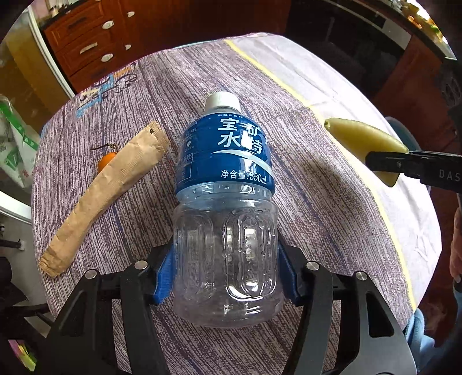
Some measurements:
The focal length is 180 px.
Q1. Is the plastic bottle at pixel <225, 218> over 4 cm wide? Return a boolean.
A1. True

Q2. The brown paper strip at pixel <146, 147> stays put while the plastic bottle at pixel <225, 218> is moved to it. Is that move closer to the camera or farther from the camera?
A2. Farther.

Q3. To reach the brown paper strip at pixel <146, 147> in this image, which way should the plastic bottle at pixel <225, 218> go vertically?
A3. Up.

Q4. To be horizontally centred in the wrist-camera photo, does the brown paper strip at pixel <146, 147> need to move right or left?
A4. Right.

